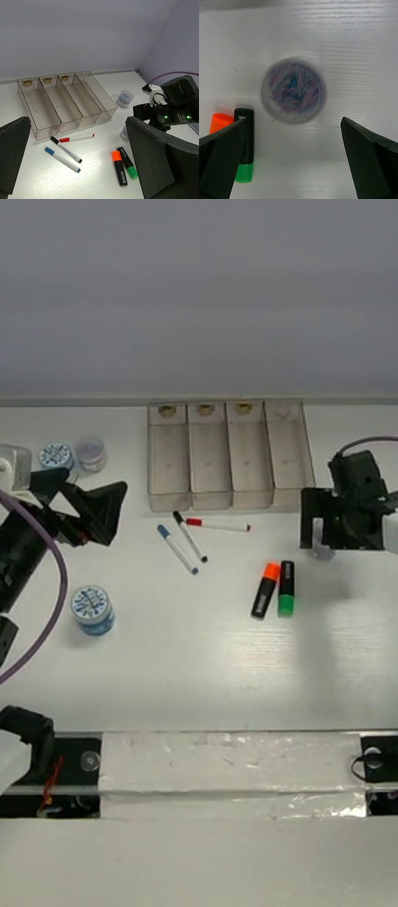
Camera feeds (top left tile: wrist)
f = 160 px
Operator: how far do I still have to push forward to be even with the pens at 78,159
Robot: Around 0.090 m.
